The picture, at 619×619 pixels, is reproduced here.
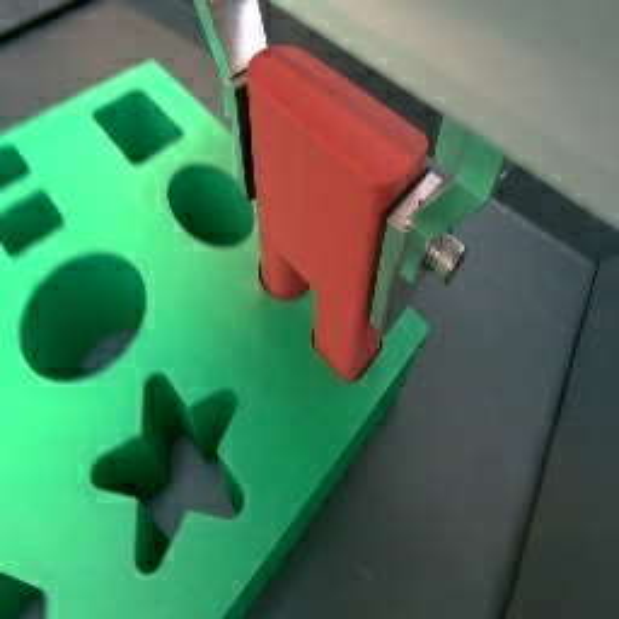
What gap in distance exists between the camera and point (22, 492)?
0.133m

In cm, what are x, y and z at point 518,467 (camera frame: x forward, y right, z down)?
(20.0, 11.6, 6.4)

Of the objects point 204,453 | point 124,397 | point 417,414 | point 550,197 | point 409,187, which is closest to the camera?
point 409,187

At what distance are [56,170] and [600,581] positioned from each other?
0.295 metres

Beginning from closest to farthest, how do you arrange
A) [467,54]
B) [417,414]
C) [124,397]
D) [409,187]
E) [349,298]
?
[467,54]
[409,187]
[349,298]
[124,397]
[417,414]

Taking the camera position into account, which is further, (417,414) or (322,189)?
(417,414)

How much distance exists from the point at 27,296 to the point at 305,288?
0.126 m

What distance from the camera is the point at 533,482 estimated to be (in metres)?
0.197

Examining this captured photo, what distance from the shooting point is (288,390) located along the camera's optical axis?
0.157 meters

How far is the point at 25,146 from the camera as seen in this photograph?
0.212 meters

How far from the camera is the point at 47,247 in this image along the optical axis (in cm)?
18.1

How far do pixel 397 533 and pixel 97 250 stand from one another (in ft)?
0.587

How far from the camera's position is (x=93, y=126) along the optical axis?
0.223m

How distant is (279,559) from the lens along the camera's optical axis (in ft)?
0.525

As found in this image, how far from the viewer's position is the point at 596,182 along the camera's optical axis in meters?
0.061

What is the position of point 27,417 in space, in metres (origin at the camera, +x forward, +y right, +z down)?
(0.145, -0.106, 0.031)

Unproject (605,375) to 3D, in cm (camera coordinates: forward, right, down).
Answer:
(20.6, 16.7, 2.7)

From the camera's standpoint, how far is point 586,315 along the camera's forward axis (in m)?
0.242

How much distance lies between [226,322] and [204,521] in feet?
0.208

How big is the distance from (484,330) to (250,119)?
0.598 feet

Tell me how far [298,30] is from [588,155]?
32.5 cm

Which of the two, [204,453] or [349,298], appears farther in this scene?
[204,453]

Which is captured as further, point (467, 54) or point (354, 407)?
point (354, 407)
